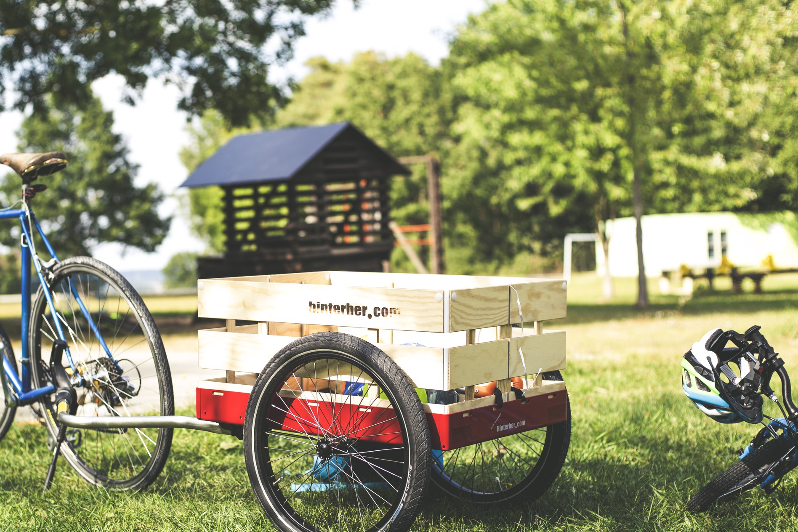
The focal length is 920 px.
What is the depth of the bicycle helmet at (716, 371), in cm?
321.3
